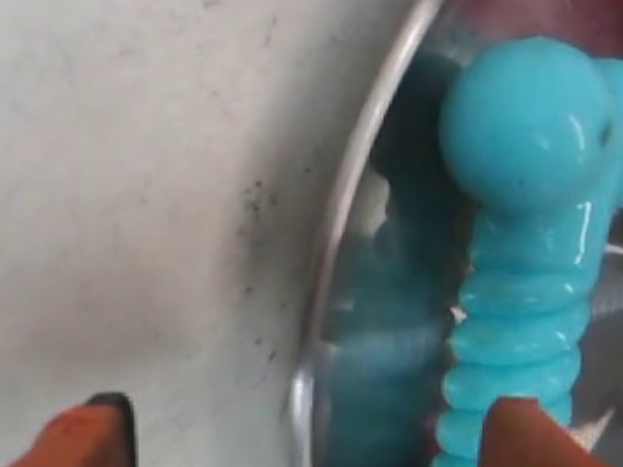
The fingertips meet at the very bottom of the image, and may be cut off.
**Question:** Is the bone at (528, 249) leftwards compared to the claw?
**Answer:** No.

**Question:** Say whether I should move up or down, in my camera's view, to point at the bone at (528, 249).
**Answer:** up

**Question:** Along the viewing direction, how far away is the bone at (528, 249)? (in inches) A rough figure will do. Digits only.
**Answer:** 6

